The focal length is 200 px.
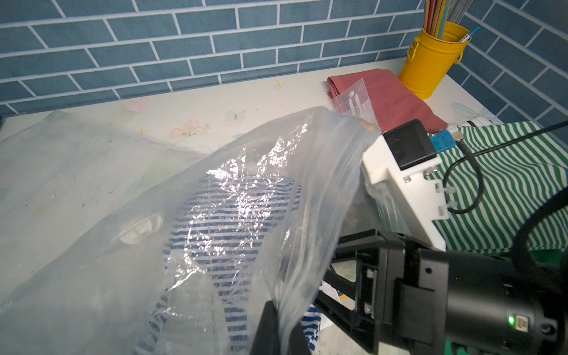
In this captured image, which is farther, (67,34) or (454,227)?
(67,34)

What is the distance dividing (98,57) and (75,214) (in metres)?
0.304

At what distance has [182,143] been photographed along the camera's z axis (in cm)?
38.5

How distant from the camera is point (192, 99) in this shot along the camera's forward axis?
451 mm

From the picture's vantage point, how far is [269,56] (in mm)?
505

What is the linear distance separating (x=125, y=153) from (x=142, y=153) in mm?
32

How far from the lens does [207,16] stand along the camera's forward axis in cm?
40.7

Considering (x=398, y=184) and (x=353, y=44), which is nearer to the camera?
(x=398, y=184)

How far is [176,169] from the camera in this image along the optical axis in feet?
1.160

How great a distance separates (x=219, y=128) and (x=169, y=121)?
0.110 metres

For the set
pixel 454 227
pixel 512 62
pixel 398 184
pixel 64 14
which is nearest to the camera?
pixel 398 184

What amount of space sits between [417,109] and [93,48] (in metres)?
0.665

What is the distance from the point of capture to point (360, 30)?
1.701 ft

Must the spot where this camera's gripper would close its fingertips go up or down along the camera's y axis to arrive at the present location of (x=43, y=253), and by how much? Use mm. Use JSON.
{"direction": "down", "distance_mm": 41}

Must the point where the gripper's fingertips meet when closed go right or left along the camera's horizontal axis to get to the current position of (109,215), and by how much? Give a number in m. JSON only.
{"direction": "left", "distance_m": 0.265}

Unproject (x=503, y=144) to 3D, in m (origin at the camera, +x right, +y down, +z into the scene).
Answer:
(0.284, -0.046, 0.250)

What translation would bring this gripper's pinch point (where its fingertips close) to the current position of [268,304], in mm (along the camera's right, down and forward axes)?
(-5, -1, -8)

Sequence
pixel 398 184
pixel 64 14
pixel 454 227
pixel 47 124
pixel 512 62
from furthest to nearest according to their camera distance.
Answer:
pixel 512 62 > pixel 47 124 > pixel 64 14 > pixel 454 227 > pixel 398 184

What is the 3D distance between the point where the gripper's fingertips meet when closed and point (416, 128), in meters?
0.165

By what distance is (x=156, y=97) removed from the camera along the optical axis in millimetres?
452

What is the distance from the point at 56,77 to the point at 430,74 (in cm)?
79.1

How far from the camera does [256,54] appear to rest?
1.619 feet

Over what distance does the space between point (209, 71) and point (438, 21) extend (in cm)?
49.8

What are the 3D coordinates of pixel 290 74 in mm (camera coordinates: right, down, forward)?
(34, -286, 554)

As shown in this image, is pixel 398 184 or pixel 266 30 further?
pixel 266 30

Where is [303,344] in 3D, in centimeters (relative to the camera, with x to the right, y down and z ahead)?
(0.8, 4.9, 6.5)

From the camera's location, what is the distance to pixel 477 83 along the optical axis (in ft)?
1.702
